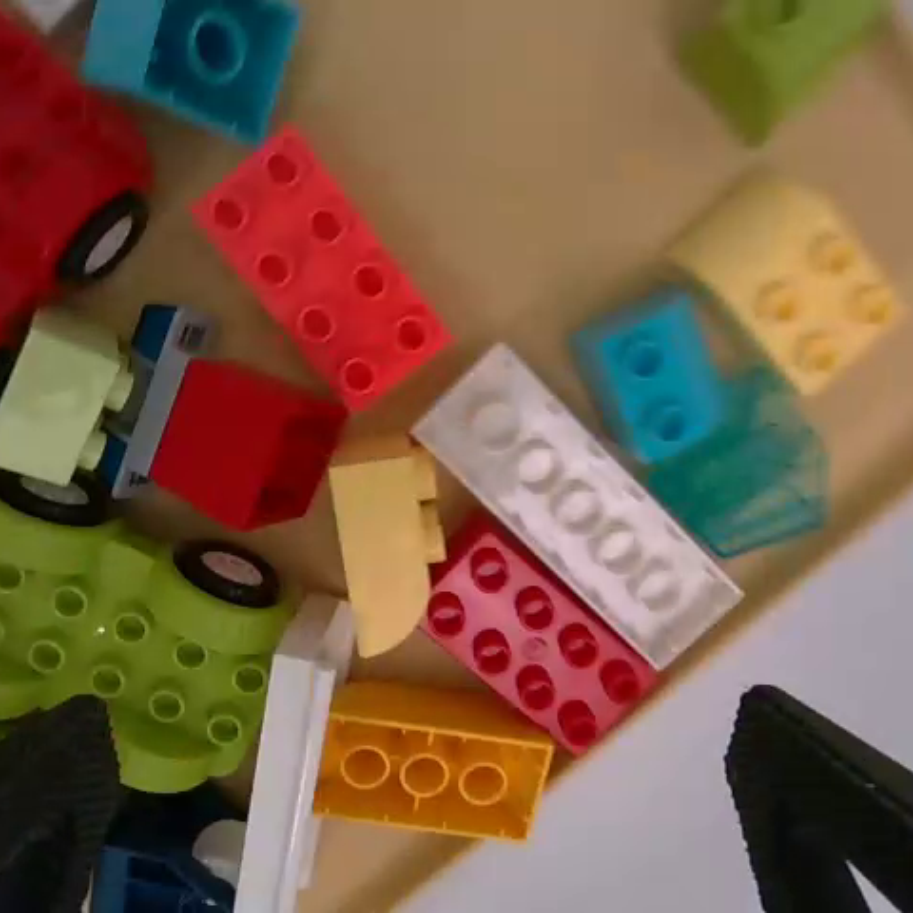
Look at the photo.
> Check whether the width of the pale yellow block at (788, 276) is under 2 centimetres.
No
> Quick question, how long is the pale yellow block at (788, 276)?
5.2 centimetres
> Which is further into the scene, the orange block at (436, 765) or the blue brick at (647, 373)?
The orange block
